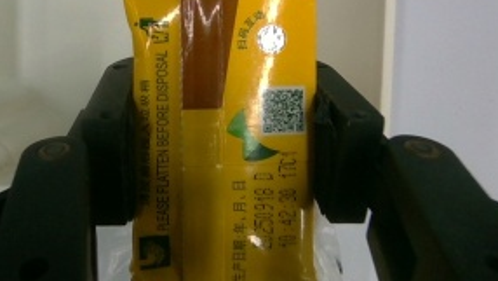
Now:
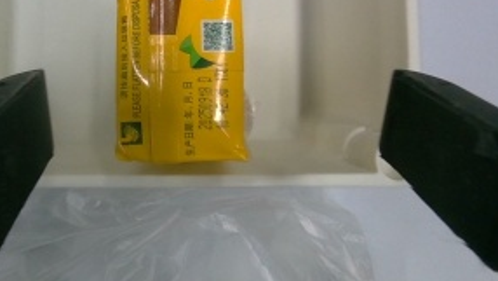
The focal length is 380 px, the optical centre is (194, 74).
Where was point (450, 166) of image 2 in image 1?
on the gripper
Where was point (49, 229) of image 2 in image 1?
hidden
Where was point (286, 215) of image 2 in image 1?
hidden
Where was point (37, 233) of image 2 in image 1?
hidden
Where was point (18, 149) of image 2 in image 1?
on the gripper
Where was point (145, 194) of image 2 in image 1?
hidden
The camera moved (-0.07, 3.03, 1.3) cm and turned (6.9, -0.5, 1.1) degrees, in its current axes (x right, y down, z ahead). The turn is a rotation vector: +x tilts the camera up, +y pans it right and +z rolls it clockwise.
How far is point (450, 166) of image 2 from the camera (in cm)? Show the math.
Same point in image 1: it moves with the camera, so can't triangulate
Depth by eye ≈ 7.2 cm
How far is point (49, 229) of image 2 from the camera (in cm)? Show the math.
Same point in image 1: hidden, so can't triangulate
Depth by eye ≈ 20.3 cm
